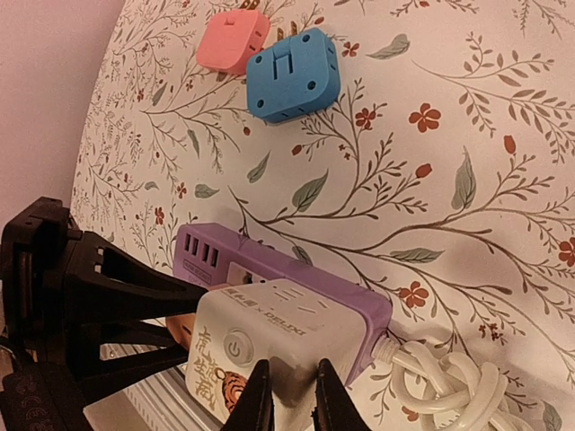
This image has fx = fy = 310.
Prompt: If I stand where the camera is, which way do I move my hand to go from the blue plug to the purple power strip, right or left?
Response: left

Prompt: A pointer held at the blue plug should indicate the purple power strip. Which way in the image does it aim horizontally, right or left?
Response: left

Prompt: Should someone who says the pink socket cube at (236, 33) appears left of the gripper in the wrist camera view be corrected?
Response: no

